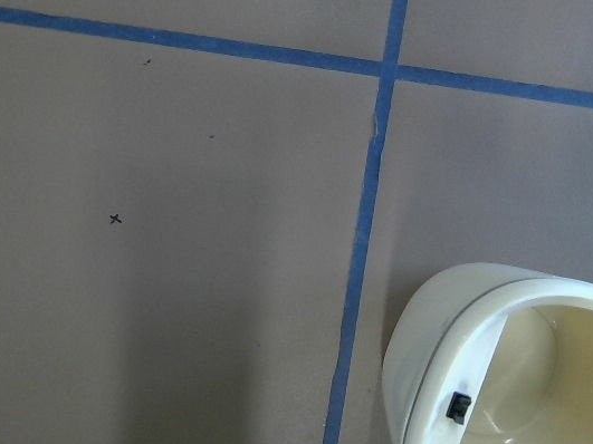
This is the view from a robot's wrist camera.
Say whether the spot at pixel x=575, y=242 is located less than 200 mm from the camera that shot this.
No

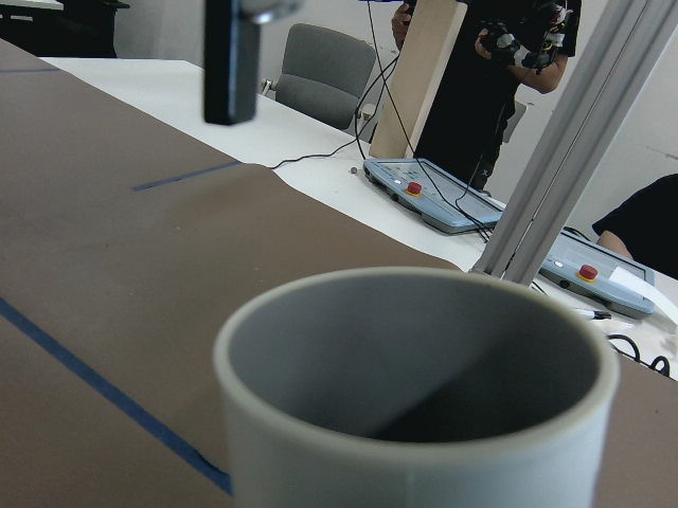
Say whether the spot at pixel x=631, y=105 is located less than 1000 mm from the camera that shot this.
Yes

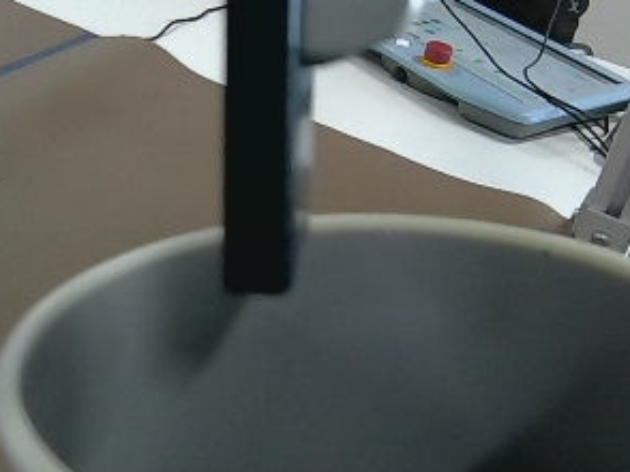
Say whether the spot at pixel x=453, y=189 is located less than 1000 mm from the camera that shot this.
Yes

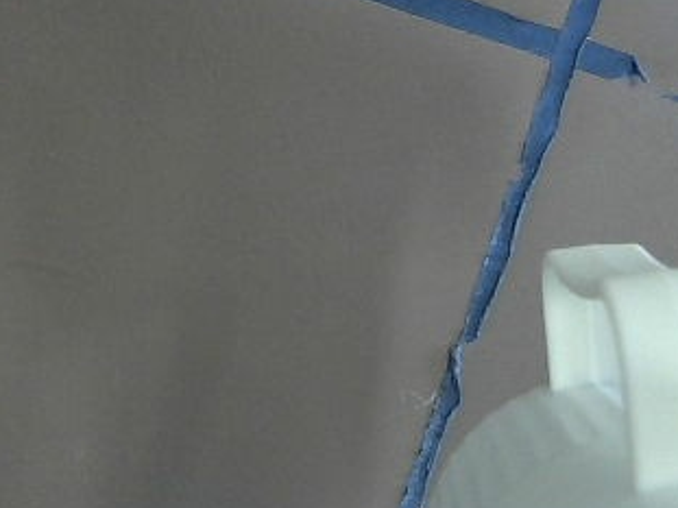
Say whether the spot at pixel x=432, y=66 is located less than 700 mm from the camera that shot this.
Yes

